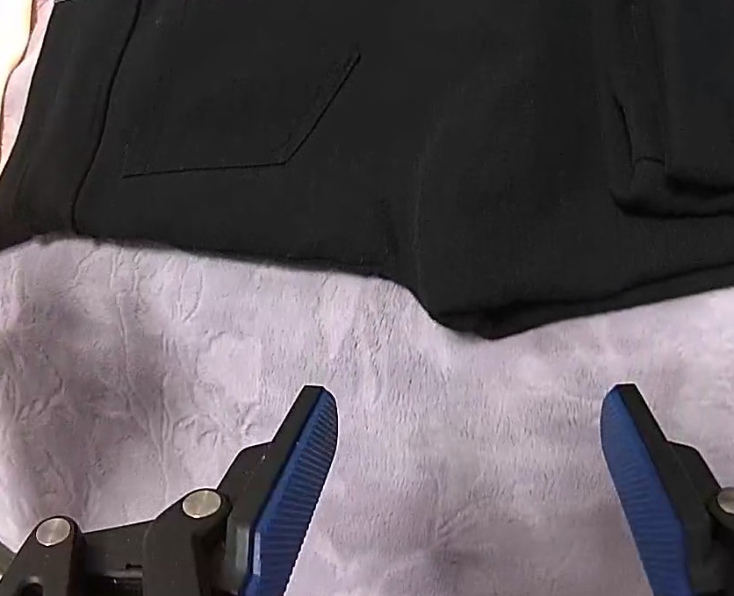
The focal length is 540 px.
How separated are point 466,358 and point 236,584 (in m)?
0.14

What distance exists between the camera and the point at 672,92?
148 millimetres

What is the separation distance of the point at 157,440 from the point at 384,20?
0.22 m

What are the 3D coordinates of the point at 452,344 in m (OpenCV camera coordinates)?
(0.031, 0.017, 0.195)

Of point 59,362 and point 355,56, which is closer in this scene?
point 355,56

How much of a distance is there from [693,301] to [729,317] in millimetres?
15

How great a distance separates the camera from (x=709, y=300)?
6.22 inches

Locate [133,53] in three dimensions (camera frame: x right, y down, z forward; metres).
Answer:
(-0.134, -0.128, 0.255)

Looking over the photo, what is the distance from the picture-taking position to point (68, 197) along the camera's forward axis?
0.847 feet

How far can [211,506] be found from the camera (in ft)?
0.27

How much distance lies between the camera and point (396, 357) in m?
0.20

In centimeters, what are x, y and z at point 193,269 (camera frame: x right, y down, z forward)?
(-8.2, -1.2, 24.3)

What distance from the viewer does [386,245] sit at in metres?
0.20

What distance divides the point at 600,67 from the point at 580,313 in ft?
0.30

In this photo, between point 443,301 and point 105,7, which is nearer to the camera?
point 443,301

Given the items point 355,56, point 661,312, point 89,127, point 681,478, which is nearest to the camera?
point 681,478

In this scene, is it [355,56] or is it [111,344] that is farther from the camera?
[111,344]

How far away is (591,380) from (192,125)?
8.03 inches

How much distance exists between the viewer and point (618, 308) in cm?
16.8

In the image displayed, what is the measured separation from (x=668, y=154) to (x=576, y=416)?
95 mm

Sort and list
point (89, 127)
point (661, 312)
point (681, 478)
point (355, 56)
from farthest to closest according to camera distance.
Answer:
point (89, 127)
point (355, 56)
point (661, 312)
point (681, 478)

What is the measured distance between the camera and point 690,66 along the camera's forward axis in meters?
0.15

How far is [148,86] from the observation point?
248 mm
